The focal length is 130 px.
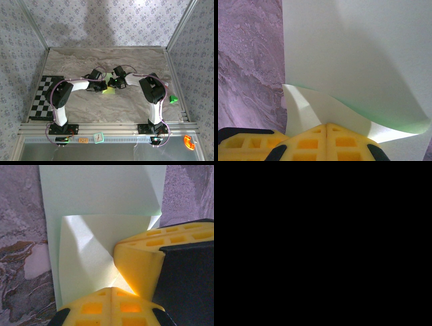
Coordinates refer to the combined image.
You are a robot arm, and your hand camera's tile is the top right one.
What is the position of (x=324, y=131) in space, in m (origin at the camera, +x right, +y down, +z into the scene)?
(-0.001, 0.030, 0.079)

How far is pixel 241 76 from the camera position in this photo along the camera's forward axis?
0.550ft

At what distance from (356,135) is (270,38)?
0.333ft

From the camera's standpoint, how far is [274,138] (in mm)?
103

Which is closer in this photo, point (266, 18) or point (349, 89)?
point (349, 89)

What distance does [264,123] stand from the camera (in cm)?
15.9

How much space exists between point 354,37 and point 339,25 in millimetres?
12

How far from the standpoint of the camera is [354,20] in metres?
0.066

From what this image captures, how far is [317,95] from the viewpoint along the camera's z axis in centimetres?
9.3

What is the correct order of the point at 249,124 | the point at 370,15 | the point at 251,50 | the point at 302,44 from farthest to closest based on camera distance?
1. the point at 249,124
2. the point at 251,50
3. the point at 302,44
4. the point at 370,15

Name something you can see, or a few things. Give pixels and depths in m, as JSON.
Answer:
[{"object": "paper", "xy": [358, 60], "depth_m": 0.069}]

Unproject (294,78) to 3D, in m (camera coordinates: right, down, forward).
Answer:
(-0.025, -0.002, 0.105)

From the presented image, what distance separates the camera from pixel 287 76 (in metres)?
0.110

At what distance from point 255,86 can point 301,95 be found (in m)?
0.077

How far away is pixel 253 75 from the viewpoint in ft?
0.484

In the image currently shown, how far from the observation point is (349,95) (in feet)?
0.254

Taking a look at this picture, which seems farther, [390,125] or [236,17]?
[236,17]

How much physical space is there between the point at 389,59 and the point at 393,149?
0.047 metres
